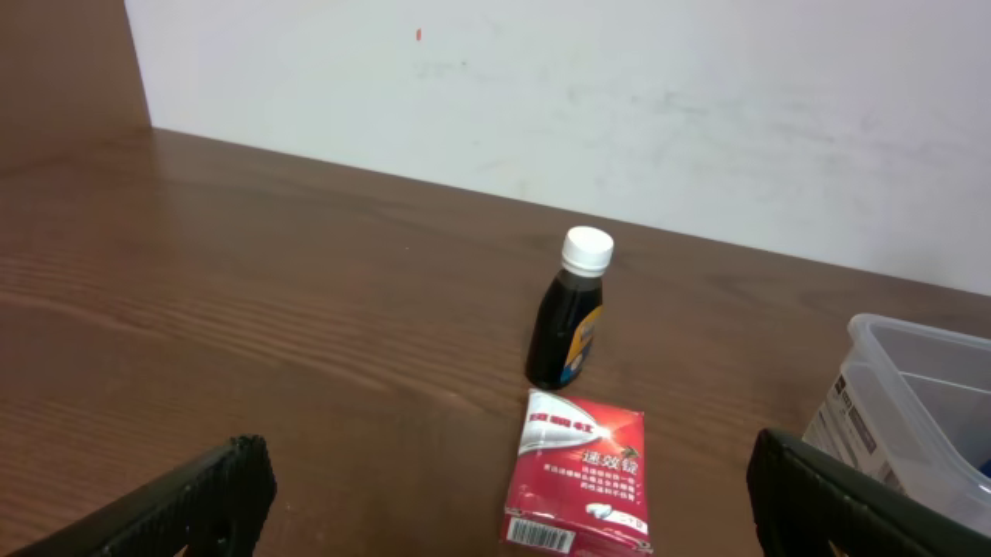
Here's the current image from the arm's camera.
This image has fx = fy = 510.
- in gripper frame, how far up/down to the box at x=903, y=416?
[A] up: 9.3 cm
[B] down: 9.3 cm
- [B]
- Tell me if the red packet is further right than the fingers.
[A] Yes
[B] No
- [A]
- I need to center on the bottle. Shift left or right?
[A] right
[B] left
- [A]
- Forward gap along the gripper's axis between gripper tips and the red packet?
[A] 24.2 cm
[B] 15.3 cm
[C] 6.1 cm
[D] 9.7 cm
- [D]
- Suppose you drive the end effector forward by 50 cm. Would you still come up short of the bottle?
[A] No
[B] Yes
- [A]
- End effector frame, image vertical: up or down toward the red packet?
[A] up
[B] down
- [B]
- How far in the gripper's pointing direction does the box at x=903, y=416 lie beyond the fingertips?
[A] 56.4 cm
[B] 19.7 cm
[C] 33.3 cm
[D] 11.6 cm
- [D]
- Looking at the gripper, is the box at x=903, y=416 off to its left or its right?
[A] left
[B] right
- [B]
